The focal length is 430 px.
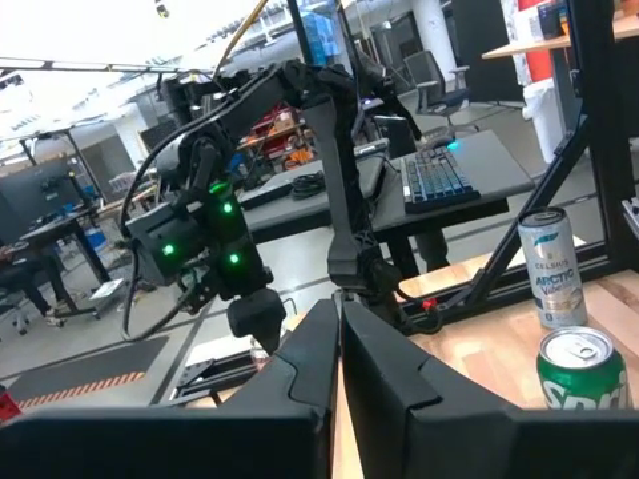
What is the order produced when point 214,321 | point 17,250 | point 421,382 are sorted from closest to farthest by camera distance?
point 421,382 → point 214,321 → point 17,250

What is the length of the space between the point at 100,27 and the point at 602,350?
5.265 m

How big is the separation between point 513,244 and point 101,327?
3759mm

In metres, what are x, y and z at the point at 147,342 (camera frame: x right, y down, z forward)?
(-1.243, 0.743, 3.033)

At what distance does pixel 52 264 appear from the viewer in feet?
12.359

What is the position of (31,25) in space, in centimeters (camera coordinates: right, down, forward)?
(-262.6, -194.6, 378.2)

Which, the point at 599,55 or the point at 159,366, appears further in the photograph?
the point at 159,366

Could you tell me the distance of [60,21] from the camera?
405.8 centimetres

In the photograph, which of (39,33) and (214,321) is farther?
(39,33)

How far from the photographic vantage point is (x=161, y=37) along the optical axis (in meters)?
4.720

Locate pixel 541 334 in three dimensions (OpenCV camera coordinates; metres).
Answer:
(0.293, 0.126, 0.581)

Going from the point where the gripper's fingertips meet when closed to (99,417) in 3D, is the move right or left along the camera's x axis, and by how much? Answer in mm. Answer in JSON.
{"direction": "left", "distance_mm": 23}

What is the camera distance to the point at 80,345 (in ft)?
11.141

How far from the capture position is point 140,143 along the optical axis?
494.9 cm

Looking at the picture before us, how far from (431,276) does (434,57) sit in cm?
457.6

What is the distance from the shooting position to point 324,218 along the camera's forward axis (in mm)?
1193

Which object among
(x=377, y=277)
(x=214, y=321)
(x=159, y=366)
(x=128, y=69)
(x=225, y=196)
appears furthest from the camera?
(x=128, y=69)

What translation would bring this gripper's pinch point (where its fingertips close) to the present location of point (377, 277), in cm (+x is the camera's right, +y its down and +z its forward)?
(8.0, 3.7, 53.9)

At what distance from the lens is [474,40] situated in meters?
4.766

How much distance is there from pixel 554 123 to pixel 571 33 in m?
3.159

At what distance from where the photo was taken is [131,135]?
4912mm

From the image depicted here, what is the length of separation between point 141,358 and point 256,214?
2.049 m

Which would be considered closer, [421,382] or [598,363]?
[421,382]

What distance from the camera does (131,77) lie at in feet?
15.563

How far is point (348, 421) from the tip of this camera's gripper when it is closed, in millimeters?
496

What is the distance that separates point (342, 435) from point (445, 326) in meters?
0.237

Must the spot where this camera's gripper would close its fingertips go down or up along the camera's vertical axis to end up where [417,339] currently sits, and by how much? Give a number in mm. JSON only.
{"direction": "down", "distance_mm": 133}
